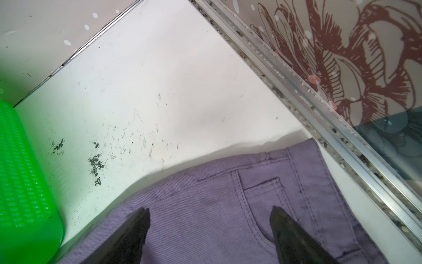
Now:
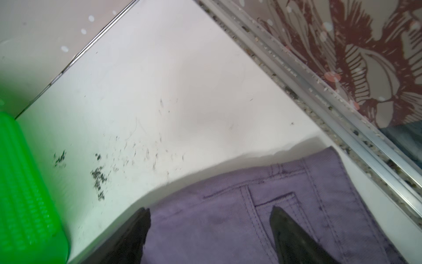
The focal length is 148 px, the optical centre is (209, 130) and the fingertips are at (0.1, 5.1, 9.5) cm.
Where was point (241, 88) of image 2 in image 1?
[234, 85]
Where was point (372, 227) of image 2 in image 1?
[343, 207]
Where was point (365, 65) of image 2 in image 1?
[338, 69]
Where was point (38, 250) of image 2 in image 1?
[35, 229]
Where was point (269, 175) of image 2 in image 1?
[257, 161]
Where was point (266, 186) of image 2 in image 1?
[254, 171]
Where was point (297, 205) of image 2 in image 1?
[280, 189]
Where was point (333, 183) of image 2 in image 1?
[311, 169]
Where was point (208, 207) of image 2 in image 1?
[201, 190]
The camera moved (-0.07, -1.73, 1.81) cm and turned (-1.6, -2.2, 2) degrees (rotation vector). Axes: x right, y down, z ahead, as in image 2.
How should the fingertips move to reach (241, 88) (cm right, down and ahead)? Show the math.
Match in image 1: (234, 85)
Lens distortion: small
With the camera's turn undone = (234, 85) rotated by (1.6, 2.2, -2) degrees = (238, 79)
Disparity in y = 79 - 88 = -9 px, too small to triangulate
Depth by eye: about 20.3 cm
Right of the camera: about 4.4 cm
Down from the camera: about -5.4 cm
From the fingertips = (right, down, depth) - fingertips = (4.4, -5.4, 20.3) - (0.1, 5.1, 9.5) = (4.3, -10.5, 10.8) cm
Between the fingers? no
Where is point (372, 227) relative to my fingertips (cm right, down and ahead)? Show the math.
Match in image 1: (343, 207)
Lens distortion: small
With the camera's turn undone = (343, 207) rotated by (1.6, 2.2, -2) degrees = (354, 200)
Disparity in y = 200 - 227 = -27 px
Pixels from centre = 200 - 130 = 70 px
Depth = (focal length * move down - pixels from centre * move ahead) / disparity = (148 * (-1.73) - 70 * 1.81) / (-27) = (-256.04 - 126.7) / (-27) = -382.74 / (-27) = 14.2 cm
Right of the camera: about 15.7 cm
Down from the camera: about 8.7 cm
From the fingertips = (right, down, depth) - fingertips = (15.7, 8.7, 14.2) - (0.1, 5.1, 9.5) = (15.6, 3.6, 4.7) cm
Between the fingers? no
